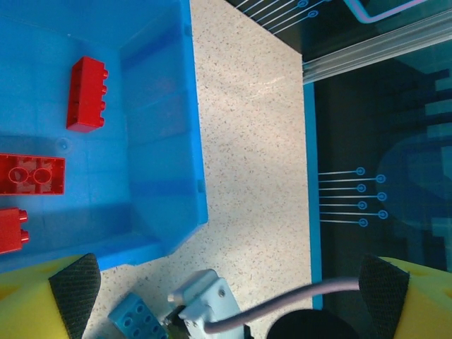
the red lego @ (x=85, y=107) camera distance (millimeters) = 245
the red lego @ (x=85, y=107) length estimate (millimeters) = 69
